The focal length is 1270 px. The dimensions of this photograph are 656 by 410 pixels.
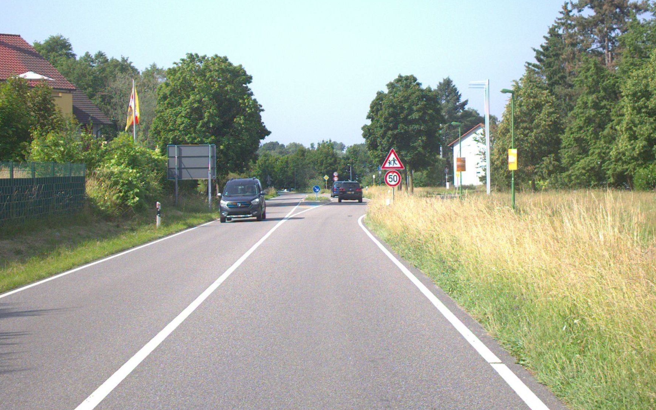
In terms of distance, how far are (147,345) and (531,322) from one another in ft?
12.6

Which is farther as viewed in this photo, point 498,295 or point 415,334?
point 498,295

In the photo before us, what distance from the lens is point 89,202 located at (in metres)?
40.6

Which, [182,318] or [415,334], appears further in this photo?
[182,318]

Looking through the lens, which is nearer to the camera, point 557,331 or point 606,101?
point 557,331

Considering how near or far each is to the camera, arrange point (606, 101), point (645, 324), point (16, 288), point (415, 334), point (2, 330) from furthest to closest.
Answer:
point (606, 101) > point (16, 288) > point (2, 330) > point (415, 334) > point (645, 324)

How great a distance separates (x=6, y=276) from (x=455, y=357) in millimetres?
11211

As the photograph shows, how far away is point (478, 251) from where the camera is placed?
18045 millimetres

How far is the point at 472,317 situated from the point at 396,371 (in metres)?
4.62

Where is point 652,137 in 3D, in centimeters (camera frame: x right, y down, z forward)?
(1525, -318, 5996)

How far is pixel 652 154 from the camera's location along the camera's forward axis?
193 ft

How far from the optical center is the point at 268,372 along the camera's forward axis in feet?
33.9

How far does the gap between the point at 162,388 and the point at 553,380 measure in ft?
9.75

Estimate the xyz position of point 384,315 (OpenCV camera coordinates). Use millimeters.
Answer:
(671, 1291, 14971)

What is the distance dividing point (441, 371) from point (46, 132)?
1669 inches

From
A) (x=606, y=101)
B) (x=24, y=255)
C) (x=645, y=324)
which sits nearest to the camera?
(x=645, y=324)

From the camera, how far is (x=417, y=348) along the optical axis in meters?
11.9

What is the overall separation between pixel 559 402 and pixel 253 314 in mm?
6327

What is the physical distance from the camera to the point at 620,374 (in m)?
9.05

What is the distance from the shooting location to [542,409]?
344 inches

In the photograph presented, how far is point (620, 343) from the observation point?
867 cm

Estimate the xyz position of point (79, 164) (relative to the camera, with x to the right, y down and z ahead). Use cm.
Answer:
(-768, -124, 3926)

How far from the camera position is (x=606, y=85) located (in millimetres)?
79378
